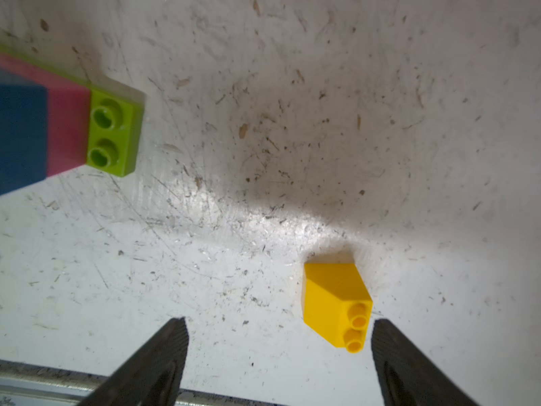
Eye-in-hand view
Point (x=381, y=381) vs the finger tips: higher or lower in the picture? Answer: lower
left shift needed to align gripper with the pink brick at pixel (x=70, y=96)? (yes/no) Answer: yes
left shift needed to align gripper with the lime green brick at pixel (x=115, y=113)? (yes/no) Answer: yes
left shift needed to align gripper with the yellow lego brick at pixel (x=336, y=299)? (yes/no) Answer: no
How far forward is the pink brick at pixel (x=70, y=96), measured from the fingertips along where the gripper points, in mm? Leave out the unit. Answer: 28
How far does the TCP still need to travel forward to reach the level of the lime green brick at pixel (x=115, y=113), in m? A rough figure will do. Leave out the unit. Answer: 0.04
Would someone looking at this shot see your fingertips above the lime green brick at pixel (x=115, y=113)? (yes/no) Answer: no
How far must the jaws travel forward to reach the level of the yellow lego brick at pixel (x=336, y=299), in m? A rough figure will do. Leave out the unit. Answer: 0.02
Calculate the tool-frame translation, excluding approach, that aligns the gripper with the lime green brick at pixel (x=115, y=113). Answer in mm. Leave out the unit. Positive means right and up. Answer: [-67, 77]
